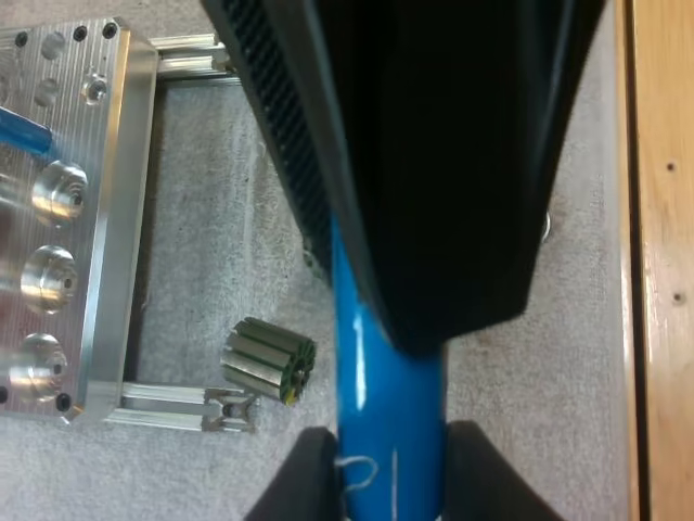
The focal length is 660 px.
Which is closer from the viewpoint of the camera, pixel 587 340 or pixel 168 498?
pixel 587 340

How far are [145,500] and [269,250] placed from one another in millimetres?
174

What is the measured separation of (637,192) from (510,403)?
13.1 centimetres

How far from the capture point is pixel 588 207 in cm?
35.9

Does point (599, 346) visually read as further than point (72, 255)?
No

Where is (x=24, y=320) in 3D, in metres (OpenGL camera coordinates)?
(-0.199, -0.028, -0.393)

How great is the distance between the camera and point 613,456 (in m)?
0.338

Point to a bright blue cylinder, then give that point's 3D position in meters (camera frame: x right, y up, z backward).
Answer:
[387,419], at (0.003, -0.018, -0.082)

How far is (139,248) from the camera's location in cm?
44.3

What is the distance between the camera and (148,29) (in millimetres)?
467

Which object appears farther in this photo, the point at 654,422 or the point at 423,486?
the point at 654,422

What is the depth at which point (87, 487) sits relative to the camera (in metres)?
0.429

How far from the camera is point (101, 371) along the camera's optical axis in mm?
390

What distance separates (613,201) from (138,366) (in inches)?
12.01

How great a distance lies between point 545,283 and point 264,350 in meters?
0.159

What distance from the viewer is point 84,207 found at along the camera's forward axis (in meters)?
0.391

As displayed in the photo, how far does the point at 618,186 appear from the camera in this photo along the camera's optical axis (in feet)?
1.169

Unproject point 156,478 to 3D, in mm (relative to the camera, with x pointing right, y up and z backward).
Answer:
(-128, -128, -415)
